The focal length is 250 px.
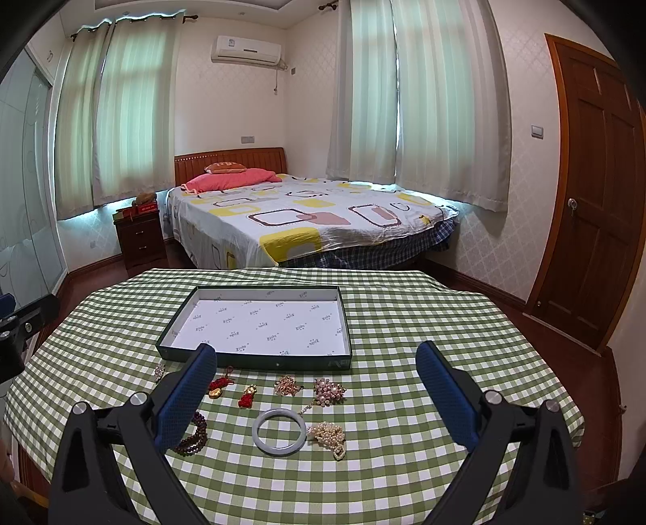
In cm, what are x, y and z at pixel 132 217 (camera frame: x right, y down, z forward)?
(-161.4, -53.6, 171.1)

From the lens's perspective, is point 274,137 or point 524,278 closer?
point 524,278

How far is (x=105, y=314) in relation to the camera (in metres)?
0.460

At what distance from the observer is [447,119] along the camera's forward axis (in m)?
1.221

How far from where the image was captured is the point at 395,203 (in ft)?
4.530

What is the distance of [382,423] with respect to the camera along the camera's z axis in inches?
10.93

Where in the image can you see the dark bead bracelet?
[195, 435]

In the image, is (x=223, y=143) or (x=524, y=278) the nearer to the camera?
(x=524, y=278)

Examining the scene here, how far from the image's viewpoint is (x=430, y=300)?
547 mm

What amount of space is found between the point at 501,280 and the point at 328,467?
1747 mm

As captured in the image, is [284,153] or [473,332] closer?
[473,332]

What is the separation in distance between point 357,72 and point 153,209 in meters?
2.180

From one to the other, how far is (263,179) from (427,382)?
8.046 feet

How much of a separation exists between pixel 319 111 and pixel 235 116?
0.975 m

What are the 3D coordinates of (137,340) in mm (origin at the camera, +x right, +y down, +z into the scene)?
(-363, 128, 399)

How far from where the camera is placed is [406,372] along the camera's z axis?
0.359 m

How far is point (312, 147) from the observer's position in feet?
8.128

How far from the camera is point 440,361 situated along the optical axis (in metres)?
0.088

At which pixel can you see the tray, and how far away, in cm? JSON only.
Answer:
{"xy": [259, 365], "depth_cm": 36.0}
